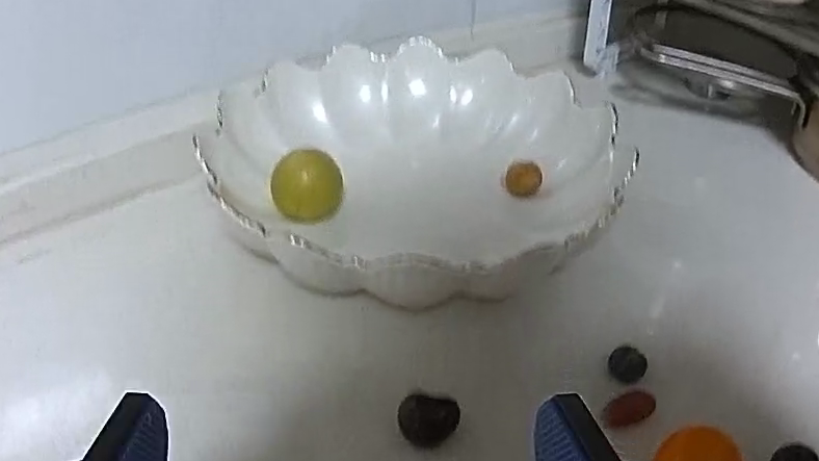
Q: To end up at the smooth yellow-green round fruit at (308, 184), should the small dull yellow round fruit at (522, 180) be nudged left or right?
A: left
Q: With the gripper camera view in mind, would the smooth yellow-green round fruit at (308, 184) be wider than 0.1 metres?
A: no
